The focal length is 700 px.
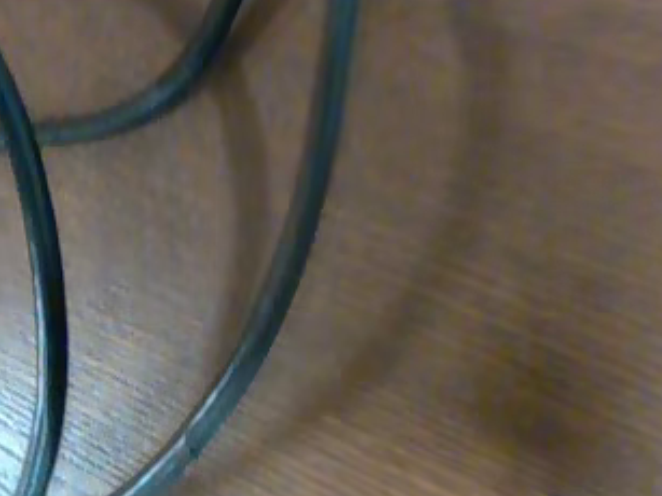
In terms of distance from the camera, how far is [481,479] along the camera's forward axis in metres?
0.132

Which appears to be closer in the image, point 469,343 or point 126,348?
point 469,343

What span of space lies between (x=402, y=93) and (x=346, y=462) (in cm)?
7.4

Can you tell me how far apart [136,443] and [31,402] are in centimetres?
3.1

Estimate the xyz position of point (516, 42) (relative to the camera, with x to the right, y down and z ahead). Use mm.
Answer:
(34, -39, 137)

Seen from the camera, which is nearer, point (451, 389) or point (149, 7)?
point (451, 389)

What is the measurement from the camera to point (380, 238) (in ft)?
0.464

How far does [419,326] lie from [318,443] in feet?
0.104

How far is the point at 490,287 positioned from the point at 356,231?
0.093 feet

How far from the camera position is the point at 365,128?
0.474 ft

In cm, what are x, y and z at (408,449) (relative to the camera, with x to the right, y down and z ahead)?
(1.5, 3.9, 13.6)

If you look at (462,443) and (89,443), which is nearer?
(462,443)

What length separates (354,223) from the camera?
0.143 meters

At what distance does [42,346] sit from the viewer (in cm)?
15.7

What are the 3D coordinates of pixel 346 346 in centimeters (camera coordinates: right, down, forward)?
(0.3, 2.0, 14.2)

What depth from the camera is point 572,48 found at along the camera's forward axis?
13.4 cm

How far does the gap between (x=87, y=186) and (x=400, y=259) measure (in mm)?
77

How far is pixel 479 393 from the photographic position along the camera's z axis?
5.25 inches

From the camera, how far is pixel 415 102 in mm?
142

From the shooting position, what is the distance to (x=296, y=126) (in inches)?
5.86
